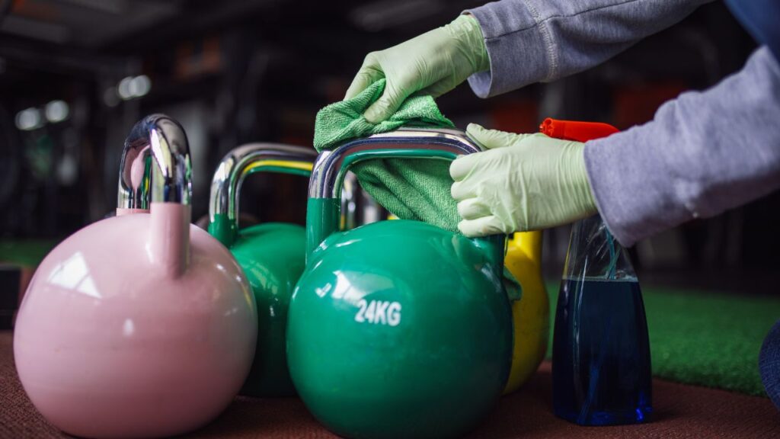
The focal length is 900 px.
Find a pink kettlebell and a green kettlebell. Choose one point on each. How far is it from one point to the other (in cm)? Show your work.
Pink kettlebell: at (137, 309), depth ≈ 76.5 cm
Green kettlebell: at (262, 255), depth ≈ 94.8 cm
Gap in the image plane ≈ 8.9 cm
Depth gap = 94.8 − 76.5 = 18.3 cm
Distance = √(gap in the image plane² + depth gap²) = √(8.9² + 18.3²) = 20.3 cm
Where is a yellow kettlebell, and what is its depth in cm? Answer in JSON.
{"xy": [527, 308], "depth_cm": 98.5}
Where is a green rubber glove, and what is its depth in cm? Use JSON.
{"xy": [519, 183], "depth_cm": 86.5}
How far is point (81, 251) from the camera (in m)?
0.783
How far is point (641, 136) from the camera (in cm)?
79.7
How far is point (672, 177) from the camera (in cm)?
78.0
